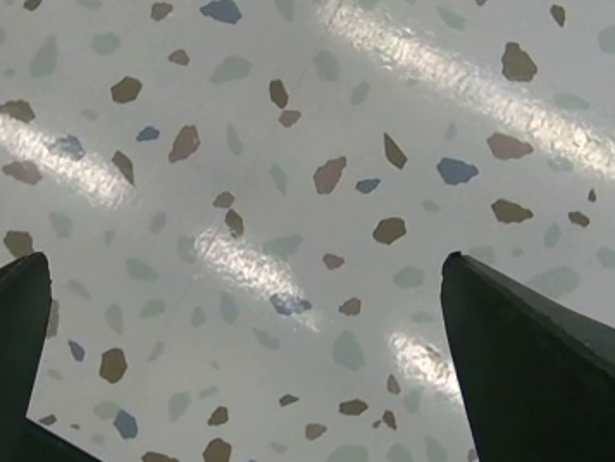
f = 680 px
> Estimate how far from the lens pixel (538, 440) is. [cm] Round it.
10 centimeters
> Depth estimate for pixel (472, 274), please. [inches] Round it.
5 inches
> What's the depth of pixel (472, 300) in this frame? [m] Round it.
0.13 meters
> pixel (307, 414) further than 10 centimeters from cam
yes
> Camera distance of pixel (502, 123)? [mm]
323 millimeters
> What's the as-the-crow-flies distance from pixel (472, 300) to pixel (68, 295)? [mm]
259 millimeters
